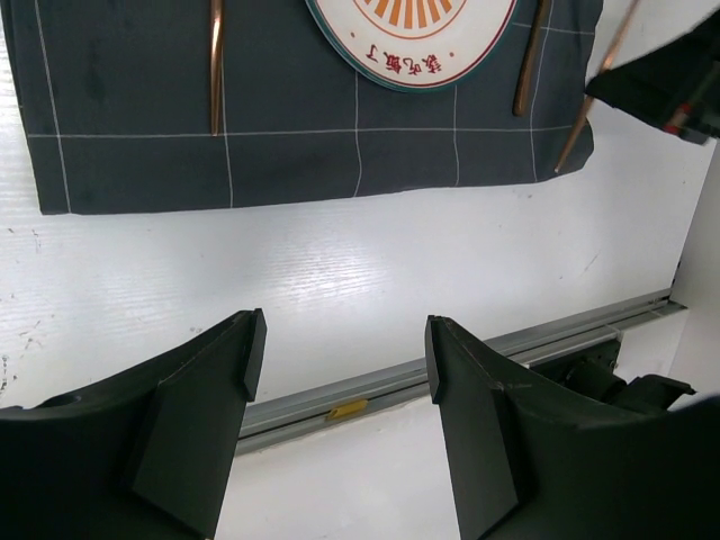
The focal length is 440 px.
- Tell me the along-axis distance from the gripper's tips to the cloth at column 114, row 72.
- 6.7 inches
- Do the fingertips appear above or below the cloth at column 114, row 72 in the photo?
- Below
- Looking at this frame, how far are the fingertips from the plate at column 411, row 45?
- 10.5 inches
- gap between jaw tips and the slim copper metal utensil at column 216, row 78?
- 8.4 inches
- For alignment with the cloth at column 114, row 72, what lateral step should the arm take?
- Left: 5.5 inches
